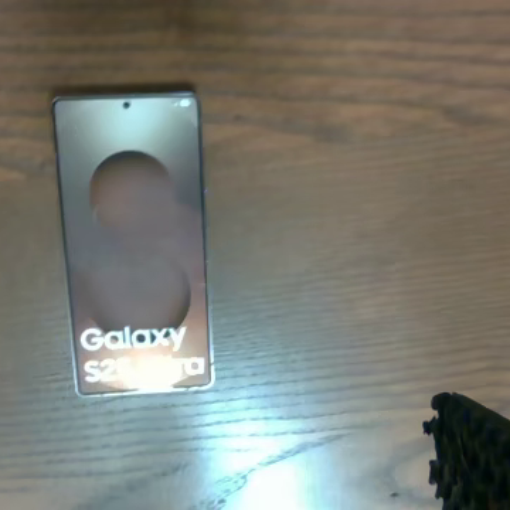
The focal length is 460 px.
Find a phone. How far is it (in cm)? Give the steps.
Position in the image: (131, 176)
Endpoints: (125, 95), (145, 392)
Size in the image = sqrt((145 - 125)^2 + (392 - 95)^2) = 298 px
Real size: about 16.0 cm
Distance from the camera = focal length * real size / size in the image = 460 * 16.0 / 298 = 24.7 cm
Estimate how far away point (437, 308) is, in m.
0.285
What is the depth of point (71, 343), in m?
0.259
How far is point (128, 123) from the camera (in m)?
0.238
